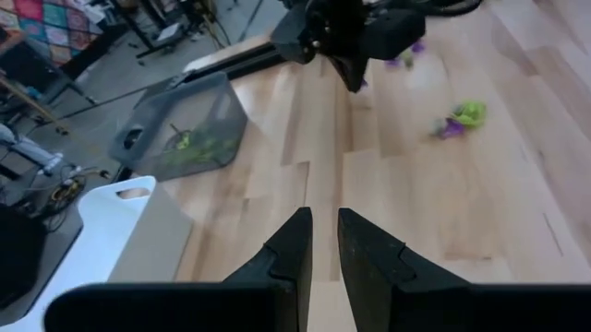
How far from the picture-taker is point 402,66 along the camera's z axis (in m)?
0.426

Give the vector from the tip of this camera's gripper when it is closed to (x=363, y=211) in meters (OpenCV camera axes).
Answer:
(0.056, 0.024, 0.193)

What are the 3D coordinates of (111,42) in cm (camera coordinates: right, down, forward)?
(-328.9, -221.9, 520.7)

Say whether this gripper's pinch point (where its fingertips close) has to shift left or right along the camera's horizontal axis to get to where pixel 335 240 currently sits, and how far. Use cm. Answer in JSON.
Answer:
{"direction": "right", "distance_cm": 2.7}

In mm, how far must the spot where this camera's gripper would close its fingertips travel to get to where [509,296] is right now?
76

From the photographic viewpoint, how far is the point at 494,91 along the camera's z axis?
331mm

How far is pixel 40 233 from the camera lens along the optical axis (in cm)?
224.2

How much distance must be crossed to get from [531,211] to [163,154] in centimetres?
43.8

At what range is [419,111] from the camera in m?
0.359

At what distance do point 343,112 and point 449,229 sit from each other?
215 mm

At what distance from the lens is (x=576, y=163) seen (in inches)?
9.74

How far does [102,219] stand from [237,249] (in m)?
0.207

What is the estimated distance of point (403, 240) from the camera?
26.7 centimetres

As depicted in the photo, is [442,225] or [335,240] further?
[335,240]

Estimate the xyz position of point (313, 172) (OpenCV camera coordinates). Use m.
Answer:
(0.019, 0.005, 0.365)

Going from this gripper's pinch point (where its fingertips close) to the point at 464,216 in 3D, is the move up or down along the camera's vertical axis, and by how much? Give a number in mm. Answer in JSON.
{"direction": "down", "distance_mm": 22}

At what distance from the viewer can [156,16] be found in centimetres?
419.1

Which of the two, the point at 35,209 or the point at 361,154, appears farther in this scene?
the point at 35,209

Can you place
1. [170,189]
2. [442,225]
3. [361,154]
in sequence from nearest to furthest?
[442,225] → [361,154] → [170,189]

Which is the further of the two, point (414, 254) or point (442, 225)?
point (442, 225)

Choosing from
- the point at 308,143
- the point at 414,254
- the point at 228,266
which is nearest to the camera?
the point at 414,254

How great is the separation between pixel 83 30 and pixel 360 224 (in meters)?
6.578

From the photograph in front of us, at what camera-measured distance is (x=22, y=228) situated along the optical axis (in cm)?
213.9

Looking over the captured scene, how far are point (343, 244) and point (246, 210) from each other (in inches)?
11.34

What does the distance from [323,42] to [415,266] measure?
286mm

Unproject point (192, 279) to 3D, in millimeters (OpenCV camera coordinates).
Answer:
(-118, 125, 334)

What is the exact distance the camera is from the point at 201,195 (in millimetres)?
424
